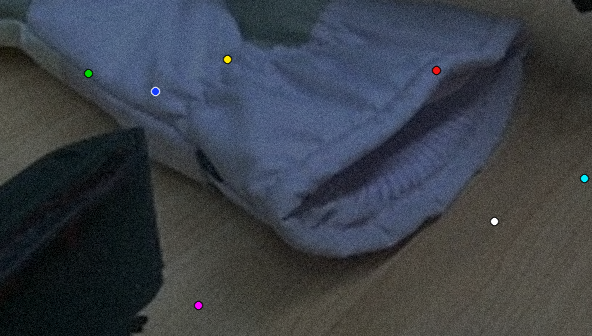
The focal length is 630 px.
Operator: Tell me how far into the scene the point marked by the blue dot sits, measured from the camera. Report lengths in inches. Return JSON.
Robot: {"result_in": 7.0}
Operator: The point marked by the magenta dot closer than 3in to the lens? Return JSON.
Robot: {"result": false}
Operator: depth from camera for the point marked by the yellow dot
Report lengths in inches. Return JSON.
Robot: {"result_in": 7.1}
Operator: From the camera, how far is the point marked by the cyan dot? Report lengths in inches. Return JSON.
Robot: {"result_in": 7.1}
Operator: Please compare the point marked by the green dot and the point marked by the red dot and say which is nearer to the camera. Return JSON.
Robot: {"result": "point marked by the red dot"}
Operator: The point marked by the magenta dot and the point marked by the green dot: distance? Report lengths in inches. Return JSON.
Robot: {"result_in": 3.1}
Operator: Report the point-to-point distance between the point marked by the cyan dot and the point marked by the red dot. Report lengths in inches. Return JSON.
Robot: {"result_in": 2.6}
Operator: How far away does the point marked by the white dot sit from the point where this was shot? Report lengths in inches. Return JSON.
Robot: {"result_in": 6.7}
